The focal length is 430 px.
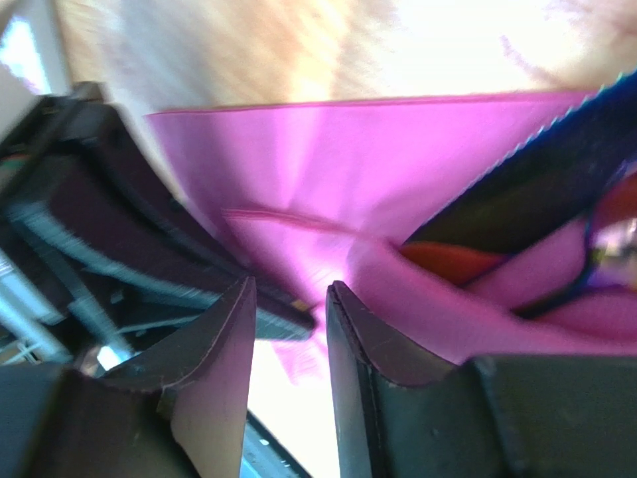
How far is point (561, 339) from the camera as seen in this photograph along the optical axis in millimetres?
98

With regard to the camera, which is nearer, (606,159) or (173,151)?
(606,159)

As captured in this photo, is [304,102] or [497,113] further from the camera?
[304,102]

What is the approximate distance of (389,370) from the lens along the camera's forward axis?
2.82 inches

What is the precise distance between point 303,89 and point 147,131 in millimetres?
119

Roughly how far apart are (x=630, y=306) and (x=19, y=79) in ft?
0.574

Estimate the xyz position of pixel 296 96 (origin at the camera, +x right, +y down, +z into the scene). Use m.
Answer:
(-0.007, -0.043, 0.130)

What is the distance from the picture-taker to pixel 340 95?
4.69 inches

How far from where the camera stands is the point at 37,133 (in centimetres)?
13.5

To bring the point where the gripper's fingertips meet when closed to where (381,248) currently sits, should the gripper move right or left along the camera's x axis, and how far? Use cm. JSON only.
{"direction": "right", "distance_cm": 3.0}

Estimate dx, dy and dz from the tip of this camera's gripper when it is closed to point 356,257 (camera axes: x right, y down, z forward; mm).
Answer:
(24, -10, 1)

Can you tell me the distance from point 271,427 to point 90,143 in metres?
0.297

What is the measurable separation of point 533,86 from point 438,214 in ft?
0.133

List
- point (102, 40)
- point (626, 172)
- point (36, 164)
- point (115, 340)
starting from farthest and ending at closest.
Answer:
point (102, 40)
point (115, 340)
point (36, 164)
point (626, 172)

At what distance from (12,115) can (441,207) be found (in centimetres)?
13.3

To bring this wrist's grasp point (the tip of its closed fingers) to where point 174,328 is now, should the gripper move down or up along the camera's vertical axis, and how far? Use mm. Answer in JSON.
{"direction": "down", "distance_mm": 23}

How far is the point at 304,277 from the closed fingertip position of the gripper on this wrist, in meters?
0.029

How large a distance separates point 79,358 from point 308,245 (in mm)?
104

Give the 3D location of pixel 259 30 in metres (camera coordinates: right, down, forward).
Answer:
(-0.018, -0.062, 0.125)

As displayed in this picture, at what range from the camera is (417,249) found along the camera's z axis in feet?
0.415

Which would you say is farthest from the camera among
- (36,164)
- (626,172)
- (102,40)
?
(102,40)

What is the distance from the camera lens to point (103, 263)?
0.438 feet

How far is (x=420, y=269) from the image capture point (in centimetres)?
12.7

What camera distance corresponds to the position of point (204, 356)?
0.080 metres

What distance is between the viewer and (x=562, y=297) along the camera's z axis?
10.0 cm

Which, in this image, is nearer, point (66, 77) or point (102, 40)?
point (102, 40)

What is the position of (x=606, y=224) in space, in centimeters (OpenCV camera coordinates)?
(5.7, -0.3, 8.8)
